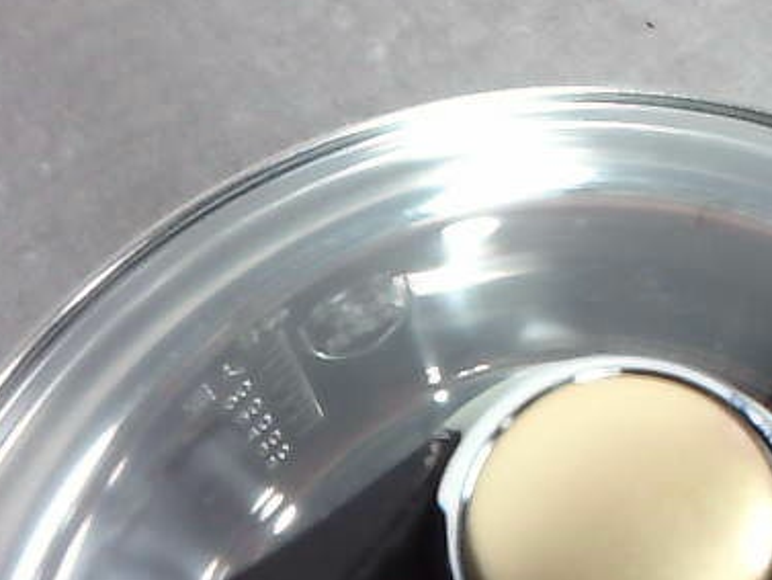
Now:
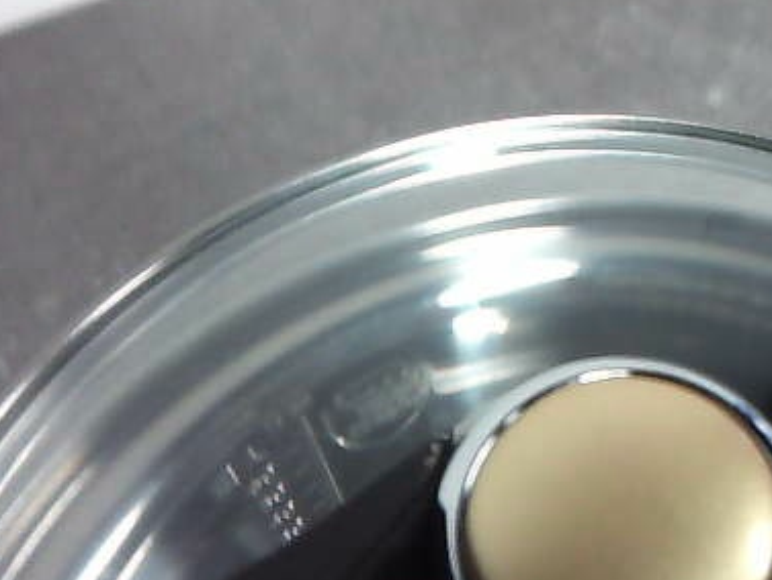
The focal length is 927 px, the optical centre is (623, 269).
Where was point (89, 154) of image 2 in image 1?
[27, 24]
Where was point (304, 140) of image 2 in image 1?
[259, 14]
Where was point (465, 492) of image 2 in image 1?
moved
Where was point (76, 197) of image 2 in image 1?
[16, 72]
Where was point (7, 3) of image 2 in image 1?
out of view
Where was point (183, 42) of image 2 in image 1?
out of view
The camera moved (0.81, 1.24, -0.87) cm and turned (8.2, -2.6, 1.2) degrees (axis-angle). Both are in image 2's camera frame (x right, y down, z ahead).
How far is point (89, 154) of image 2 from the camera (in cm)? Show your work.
Same point in image 1: (27, 24)
Lens distortion: small
With the camera's turn undone = (27, 24) rotated by (-8.2, 2.6, -1.2) degrees = (96, 178)
Shift in y = 178 − 154 = 24 px
Pixels from centre = 178 − 269 = -91 px
Depth = (focal length × move down − pixels from centre × move ahead) / shift = (927 × 1.24 − (-91) × (-0.87)) / 24 = (1149.48 − 79.17) / 24 = 1070.31 / 24 = 44.6 cm
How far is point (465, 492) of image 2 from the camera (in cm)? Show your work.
Same point in image 1: it moved, so can't triangulate
Depth by eye ≈ 10.2 cm
